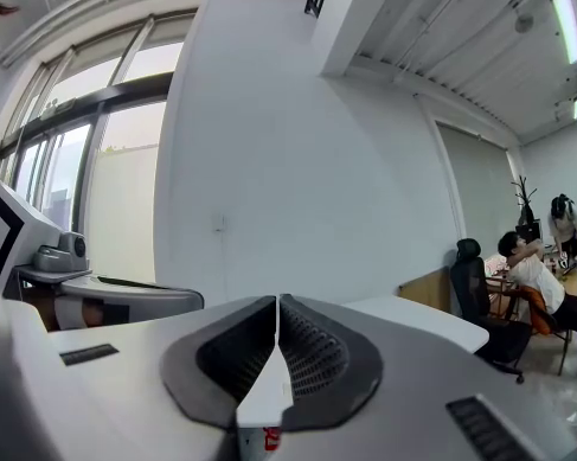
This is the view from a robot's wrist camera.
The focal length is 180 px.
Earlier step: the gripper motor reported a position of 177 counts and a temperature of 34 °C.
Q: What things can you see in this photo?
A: I can see a dark gripper, a white tabletop, tall windows, a white wall, office chairs, a seated person and a coat rack.
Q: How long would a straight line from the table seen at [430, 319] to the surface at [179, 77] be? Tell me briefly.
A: My estimate is 1928 millimetres.
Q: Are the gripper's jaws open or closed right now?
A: The two jaws are nearly closed, with their tips close together.
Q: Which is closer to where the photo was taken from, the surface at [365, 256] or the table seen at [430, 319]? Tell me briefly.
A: Going with the table seen at [430, 319].
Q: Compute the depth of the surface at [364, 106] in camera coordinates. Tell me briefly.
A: 1148 millimetres, roughly.
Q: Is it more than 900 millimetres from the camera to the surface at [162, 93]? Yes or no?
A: yes
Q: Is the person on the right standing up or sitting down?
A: The person on the right is sitting down.
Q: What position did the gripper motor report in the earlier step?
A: The gripper motor reported a position of 177 counts.
